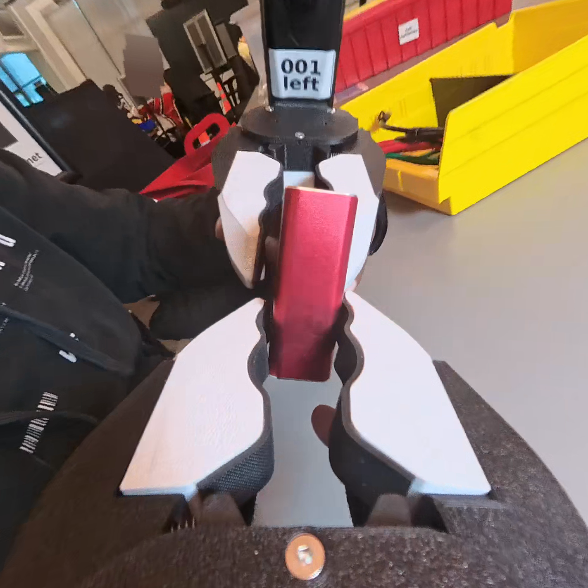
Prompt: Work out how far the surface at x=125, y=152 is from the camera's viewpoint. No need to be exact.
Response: 1.07 metres.

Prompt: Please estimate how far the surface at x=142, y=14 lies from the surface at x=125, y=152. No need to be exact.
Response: 5.90 metres.

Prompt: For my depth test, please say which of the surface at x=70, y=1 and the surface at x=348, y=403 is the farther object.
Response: The surface at x=70, y=1.

